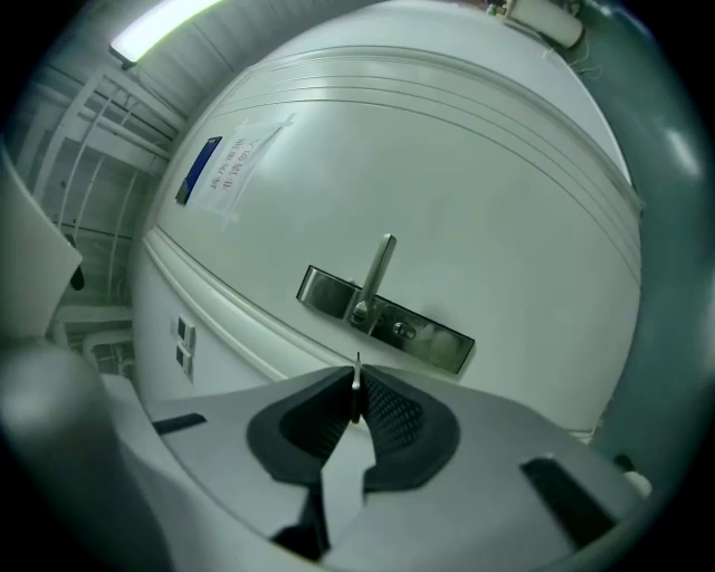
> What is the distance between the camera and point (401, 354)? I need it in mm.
276 mm.
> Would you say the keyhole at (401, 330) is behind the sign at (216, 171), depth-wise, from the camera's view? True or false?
False.
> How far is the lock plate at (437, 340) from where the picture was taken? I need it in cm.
26.0 cm.
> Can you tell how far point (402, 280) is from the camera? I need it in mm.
279 mm.
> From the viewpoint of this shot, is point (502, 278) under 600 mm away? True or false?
True.
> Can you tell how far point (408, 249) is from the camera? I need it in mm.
281 mm.
